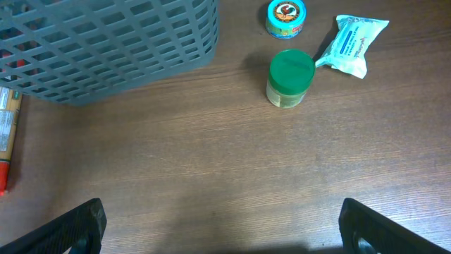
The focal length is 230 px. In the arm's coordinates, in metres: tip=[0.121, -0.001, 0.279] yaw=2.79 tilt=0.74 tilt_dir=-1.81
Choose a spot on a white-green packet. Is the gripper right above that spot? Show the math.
White-green packet: at (361, 29)
Where the gripper would land: (243, 200)
Offset right in the picture ~ 0.214 m
Offset up in the picture ~ 0.287 m
Picture right, in the arm's axes = (cos(yaw), sin(yaw)) = (cos(2.79), sin(2.79)) = (-0.939, 0.344)
Picture up, in the arm's axes = (-sin(yaw), cos(yaw)) = (-0.344, -0.939)
Move = offset right * picture right + offset up * picture up = 0.214 * (-0.939, 0.344) + 0.287 * (-0.344, -0.939) = (-0.300, -0.196) m
Goal = tip + move = (0.121, -0.001) + (-0.300, -0.196) = (-0.179, -0.197) m
Length of the move = sqrt((-0.300)**2 + (-0.196)**2) = 0.358 m
Lined up (within 0.02 m)? 0.358 >= 0.02, so no
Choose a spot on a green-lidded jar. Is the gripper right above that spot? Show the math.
Green-lidded jar: at (292, 68)
Where the gripper would land: (243, 200)
Offset right in the picture ~ 0.078 m
Offset up in the picture ~ 0.188 m
Picture right, in the arm's axes = (cos(yaw), sin(yaw)) = (cos(2.79), sin(2.79)) = (-0.939, 0.344)
Picture up, in the arm's axes = (-sin(yaw), cos(yaw)) = (-0.344, -0.939)
Move = offset right * picture right + offset up * picture up = 0.078 * (-0.939, 0.344) + 0.188 * (-0.344, -0.939) = (-0.138, -0.150) m
Goal = tip + move = (0.121, -0.001) + (-0.138, -0.150) = (-0.017, -0.151) m
Length of the move = sqrt((-0.138)**2 + (-0.150)**2) = 0.204 m
Lined up (within 0.02 m)? 0.204 >= 0.02, so no
